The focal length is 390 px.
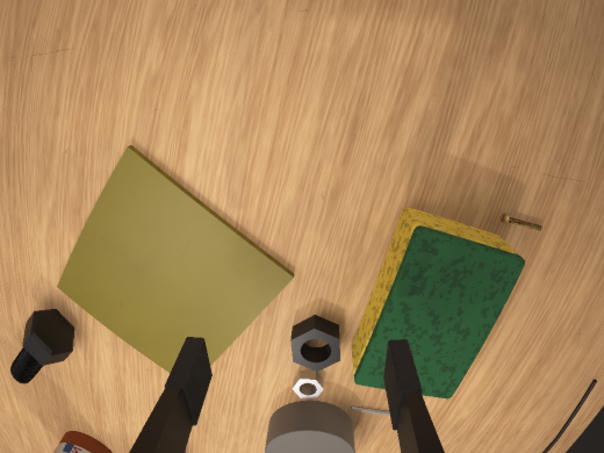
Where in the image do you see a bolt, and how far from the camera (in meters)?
(509, 220), 0.176 meters

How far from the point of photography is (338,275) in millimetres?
196

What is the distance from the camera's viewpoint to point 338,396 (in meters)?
0.225

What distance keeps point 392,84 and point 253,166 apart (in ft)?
0.243

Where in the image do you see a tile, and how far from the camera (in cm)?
(166, 266), 19.5 cm

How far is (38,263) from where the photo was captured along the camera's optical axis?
206 millimetres

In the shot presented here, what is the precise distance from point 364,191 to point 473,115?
2.52 inches

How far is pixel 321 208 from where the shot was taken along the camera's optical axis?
0.184m

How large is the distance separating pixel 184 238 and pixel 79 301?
3.50 inches

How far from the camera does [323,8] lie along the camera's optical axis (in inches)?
5.99

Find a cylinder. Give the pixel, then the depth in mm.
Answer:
(310, 440), 206 mm

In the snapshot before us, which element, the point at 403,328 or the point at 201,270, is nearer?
the point at 403,328

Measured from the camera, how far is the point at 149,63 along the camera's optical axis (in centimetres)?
16.4

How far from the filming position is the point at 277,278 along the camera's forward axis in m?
0.193

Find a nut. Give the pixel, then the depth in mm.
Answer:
[315,354], 206 mm

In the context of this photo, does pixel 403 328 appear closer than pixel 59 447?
Yes

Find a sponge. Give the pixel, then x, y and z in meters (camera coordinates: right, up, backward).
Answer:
(434,300), at (0.058, -0.032, -0.161)

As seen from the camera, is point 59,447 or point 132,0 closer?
point 132,0

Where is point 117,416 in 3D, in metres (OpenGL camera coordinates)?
(-0.143, -0.144, -0.249)

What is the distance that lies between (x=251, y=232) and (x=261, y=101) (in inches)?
2.52

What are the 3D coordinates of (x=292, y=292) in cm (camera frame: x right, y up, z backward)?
(-0.5, -3.4, -20.1)

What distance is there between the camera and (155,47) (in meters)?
0.161
